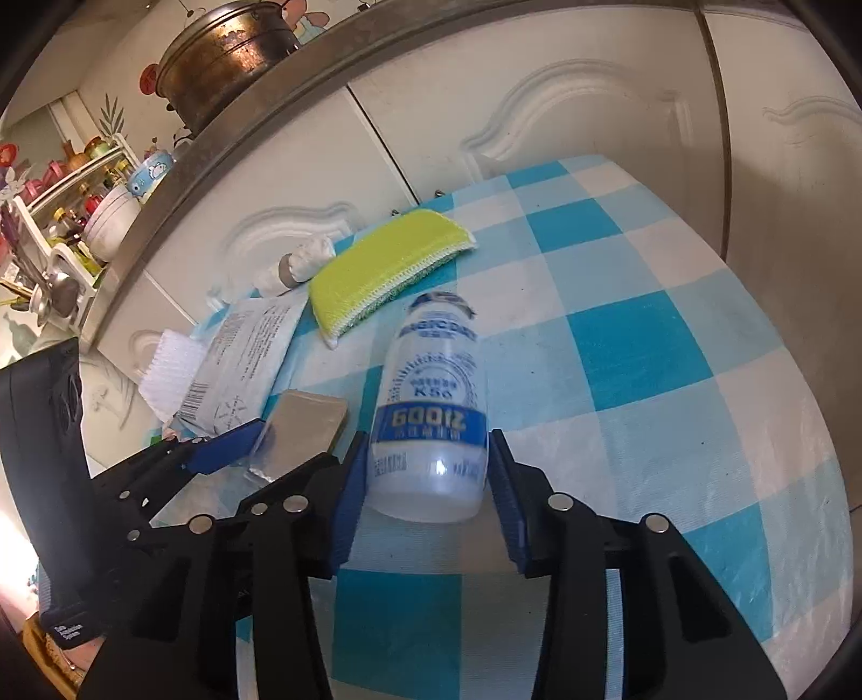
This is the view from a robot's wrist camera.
Q: From where the camera sits, is the yellow-green sponge cloth @ (408,246) farther or closer than the bottle @ (429,431)?
A: farther
Q: In image coordinates, must the yellow-green sponge cloth @ (408,246) move up or down to reach the bottle @ (429,431)?
A: down
Q: Does the bottle @ (429,431) measure more than 70 millimetres in width? True or false?
A: False
